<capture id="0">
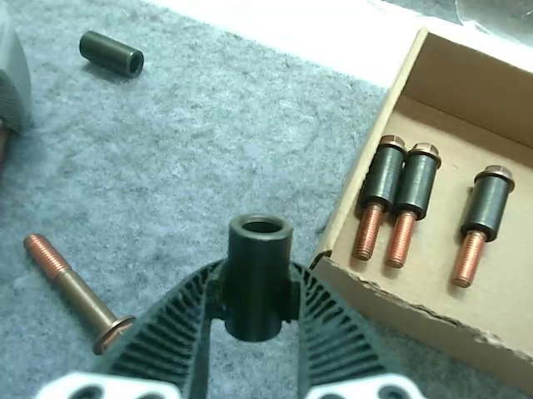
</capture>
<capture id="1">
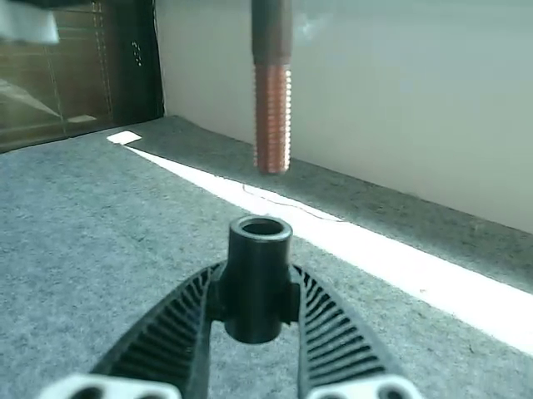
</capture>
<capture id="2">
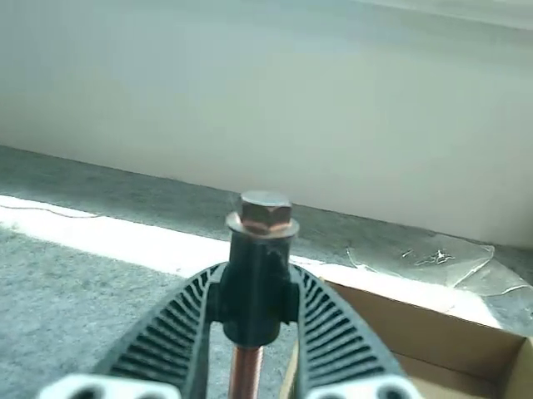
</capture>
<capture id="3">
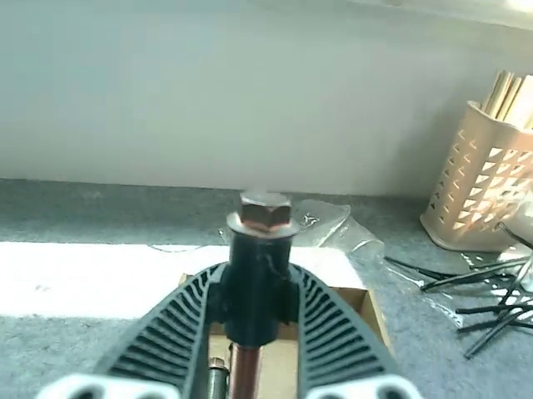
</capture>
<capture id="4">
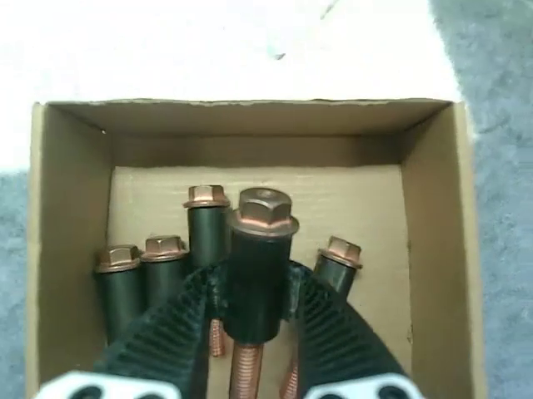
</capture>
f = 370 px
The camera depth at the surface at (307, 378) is eight centimetres.
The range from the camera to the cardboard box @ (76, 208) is fifteen centimetres.
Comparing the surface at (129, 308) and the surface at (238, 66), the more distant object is the surface at (238, 66).
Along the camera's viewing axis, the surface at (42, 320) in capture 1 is twenty-nine centimetres out.
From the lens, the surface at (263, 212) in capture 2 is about eleven centimetres away.
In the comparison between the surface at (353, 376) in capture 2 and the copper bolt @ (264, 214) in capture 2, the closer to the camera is the surface at (353, 376) in capture 2.
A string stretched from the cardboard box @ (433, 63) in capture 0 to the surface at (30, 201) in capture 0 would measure twenty-four centimetres.
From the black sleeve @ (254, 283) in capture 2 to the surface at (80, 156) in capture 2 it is fifty centimetres.
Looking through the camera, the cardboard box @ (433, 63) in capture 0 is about twenty-three centimetres away.
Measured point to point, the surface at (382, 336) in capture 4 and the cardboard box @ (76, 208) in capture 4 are fifteen centimetres apart.
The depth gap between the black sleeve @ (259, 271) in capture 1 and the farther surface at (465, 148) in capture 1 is thirty-three centimetres.
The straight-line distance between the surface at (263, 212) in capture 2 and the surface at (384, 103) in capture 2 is thirty-six centimetres.
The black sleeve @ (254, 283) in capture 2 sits eleven centimetres from the camera.
